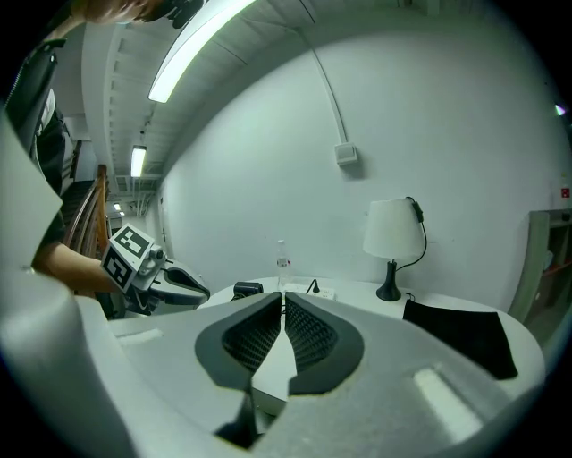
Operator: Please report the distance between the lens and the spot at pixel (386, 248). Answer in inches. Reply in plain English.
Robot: Looking through the camera, the spot at pixel (386, 248) is about 12.9in away.
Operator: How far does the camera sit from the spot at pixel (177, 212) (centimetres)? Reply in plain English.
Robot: The camera is separated from the spot at pixel (177, 212) by 173.2cm.
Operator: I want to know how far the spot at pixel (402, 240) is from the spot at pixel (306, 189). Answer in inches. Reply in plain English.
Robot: The distance of the spot at pixel (402, 240) from the spot at pixel (306, 189) is about 18.1in.
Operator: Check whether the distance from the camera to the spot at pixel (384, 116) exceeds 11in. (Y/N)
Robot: Y
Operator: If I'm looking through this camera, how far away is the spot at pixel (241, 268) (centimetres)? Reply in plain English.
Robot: Relative to the camera, the spot at pixel (241, 268) sits at a depth of 98.5cm.
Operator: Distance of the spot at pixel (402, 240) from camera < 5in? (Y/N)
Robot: N
